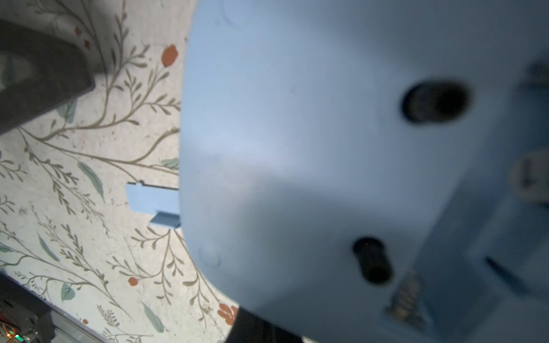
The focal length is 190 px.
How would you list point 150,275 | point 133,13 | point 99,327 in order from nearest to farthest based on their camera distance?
point 133,13
point 150,275
point 99,327

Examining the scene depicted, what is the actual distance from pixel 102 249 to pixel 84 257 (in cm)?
2.6

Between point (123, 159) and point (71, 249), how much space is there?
0.111 meters

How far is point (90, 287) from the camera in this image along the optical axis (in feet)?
0.543

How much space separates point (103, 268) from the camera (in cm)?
15.1

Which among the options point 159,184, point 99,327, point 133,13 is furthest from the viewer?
point 99,327

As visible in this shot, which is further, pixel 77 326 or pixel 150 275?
pixel 77 326

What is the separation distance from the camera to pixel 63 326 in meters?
0.208

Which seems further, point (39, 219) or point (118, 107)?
point (39, 219)

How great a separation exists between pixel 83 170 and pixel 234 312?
0.422 feet

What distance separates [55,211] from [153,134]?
0.120 m

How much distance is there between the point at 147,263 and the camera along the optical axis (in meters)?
0.133

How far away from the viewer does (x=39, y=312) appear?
201 mm

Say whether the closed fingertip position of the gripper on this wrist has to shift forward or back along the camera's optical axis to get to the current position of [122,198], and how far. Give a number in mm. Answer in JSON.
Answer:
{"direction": "forward", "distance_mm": 25}

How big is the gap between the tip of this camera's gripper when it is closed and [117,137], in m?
0.107

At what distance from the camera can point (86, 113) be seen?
10.8cm

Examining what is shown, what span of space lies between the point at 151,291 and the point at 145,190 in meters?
0.080

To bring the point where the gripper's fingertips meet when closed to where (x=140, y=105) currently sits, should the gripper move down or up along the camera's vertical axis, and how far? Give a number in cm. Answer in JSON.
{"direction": "up", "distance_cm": 8.0}

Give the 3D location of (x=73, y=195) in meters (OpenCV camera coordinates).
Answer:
(-0.134, 0.018, 0.134)

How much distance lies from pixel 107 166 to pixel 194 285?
0.089 m

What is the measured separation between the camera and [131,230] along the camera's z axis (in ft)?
0.418

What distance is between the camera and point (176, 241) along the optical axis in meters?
0.119

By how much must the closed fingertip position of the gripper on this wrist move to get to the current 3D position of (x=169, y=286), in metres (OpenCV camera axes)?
(-0.068, 0.027, 0.039)

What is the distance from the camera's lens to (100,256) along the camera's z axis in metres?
0.147

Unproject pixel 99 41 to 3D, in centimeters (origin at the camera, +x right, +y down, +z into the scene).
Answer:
(-7.9, -5.7, 9.2)

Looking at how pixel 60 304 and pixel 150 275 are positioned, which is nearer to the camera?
pixel 150 275

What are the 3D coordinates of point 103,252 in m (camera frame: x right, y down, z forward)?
(-0.122, 0.059, 0.144)
